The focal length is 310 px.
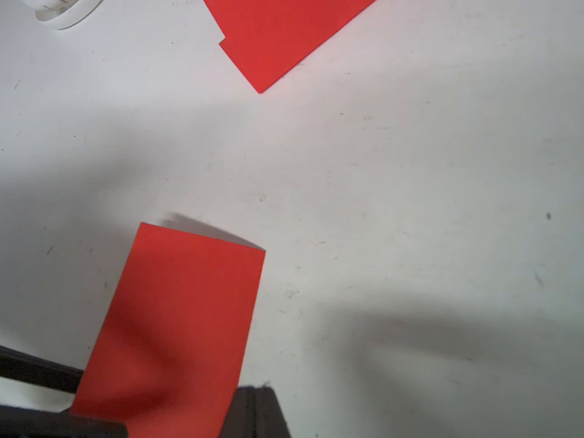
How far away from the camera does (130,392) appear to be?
12.1 centimetres

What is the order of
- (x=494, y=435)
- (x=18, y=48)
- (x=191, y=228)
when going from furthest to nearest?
(x=18, y=48), (x=191, y=228), (x=494, y=435)

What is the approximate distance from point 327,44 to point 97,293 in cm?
21.0

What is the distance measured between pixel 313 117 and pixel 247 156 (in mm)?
44

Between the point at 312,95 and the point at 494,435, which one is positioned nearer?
the point at 494,435

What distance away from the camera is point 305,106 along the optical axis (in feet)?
0.63

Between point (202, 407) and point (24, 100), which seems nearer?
point (202, 407)

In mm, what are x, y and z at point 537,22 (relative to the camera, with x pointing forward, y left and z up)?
(171, -119, 90)

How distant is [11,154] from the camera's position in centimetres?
27.4

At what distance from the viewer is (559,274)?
0.13 meters

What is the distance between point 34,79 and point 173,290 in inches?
13.74

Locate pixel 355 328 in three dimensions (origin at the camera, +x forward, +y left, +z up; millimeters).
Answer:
(137, -26, -44)

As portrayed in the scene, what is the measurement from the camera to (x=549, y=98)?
15.4 cm

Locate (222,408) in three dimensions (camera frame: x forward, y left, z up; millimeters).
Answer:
(131, 31, -78)

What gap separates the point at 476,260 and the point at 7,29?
0.63 metres

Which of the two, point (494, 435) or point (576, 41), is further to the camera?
point (576, 41)

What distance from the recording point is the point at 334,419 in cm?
12.6

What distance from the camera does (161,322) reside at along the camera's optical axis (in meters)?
0.13

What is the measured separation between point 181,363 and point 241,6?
18.2cm

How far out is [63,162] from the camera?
243 millimetres

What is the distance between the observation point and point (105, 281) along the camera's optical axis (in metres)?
0.18

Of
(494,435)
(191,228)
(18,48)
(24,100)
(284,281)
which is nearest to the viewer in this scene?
(494,435)

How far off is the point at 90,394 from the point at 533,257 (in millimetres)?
184
